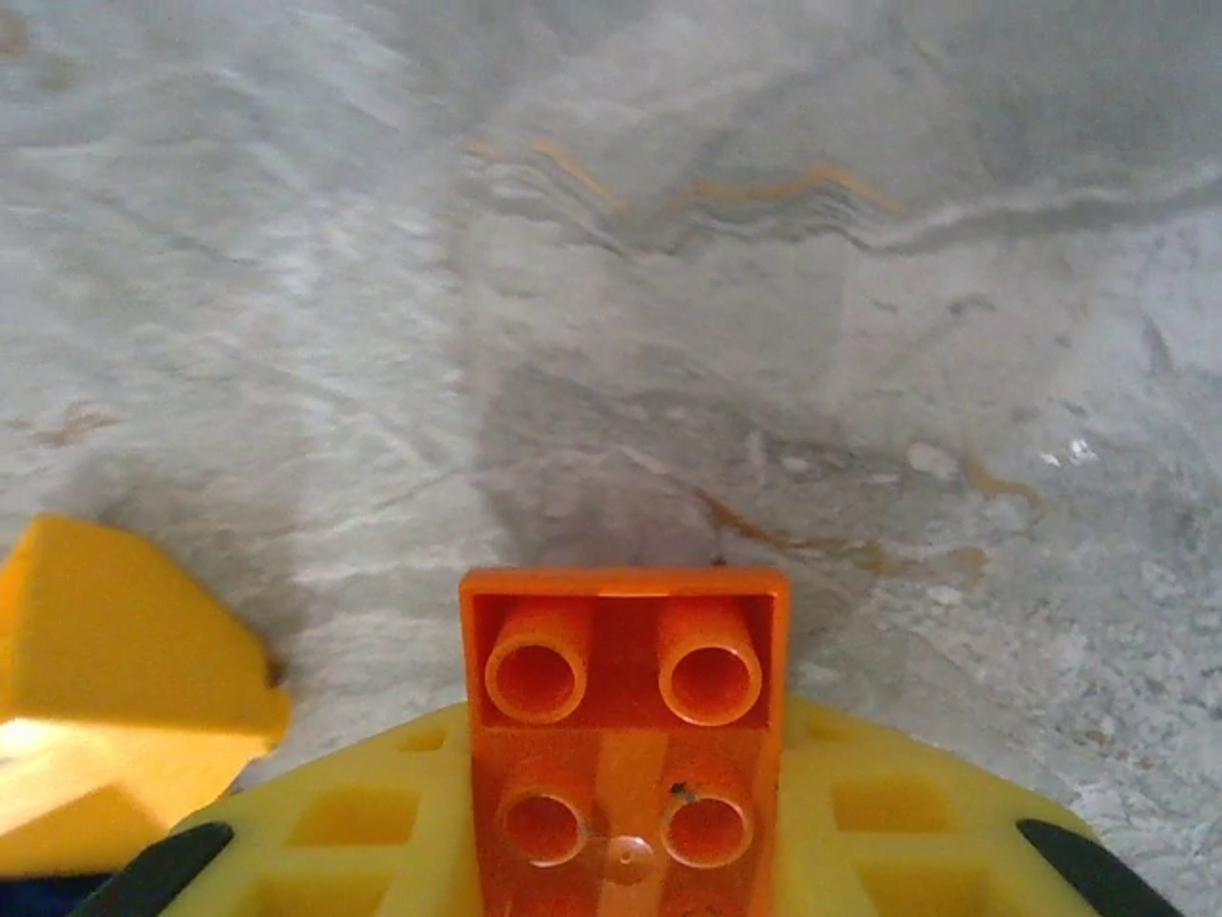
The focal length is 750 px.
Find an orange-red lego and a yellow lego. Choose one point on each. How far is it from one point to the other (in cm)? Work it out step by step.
Orange-red lego: pixel (625, 688), depth ~ 7.5 cm
Yellow lego: pixel (142, 698), depth ~ 8.7 cm
Difference in the image plane ~ 5.7 cm
Depth difference = 8.7 - 7.5 = 1.2 cm
Total distance = sqrt(difference in the image plane**2 + depth difference**2) = sqrt(5.7**2 + 1.2**2) = 5.8 cm
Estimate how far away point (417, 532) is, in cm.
9.9
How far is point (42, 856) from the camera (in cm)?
9.1
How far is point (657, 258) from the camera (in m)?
0.09
